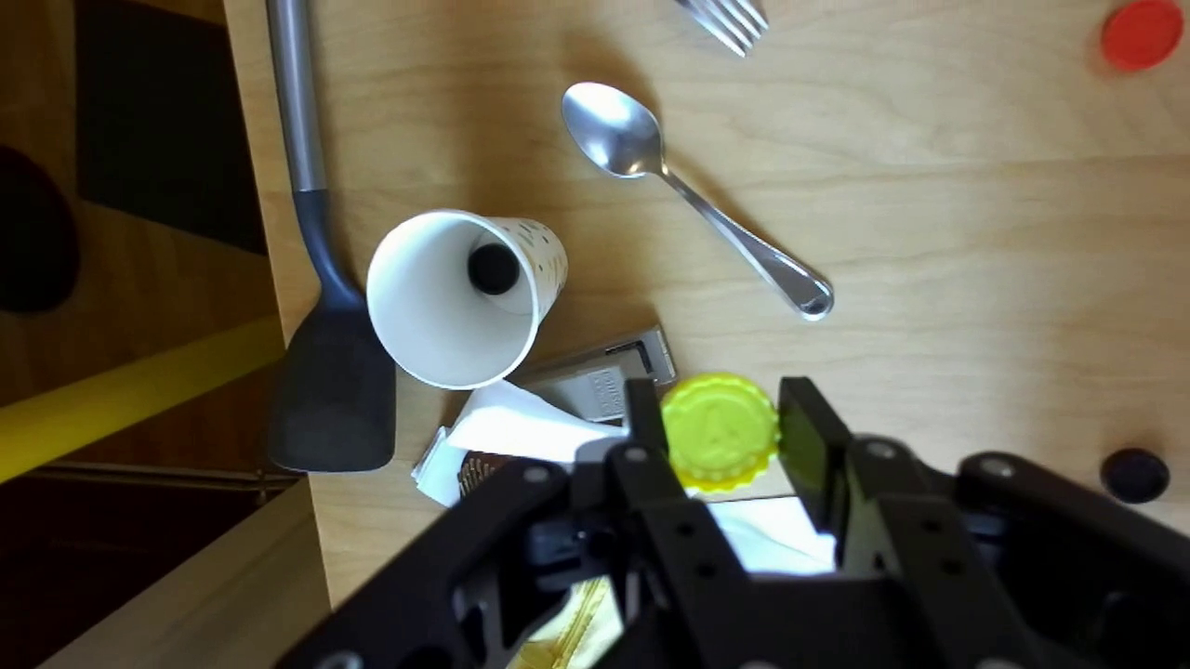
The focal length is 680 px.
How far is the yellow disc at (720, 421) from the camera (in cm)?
16.3
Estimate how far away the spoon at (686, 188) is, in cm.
38.6
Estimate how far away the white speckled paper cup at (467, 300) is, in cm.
34.4
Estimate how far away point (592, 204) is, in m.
0.412
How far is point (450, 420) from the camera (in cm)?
47.1
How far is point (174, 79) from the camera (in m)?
1.273
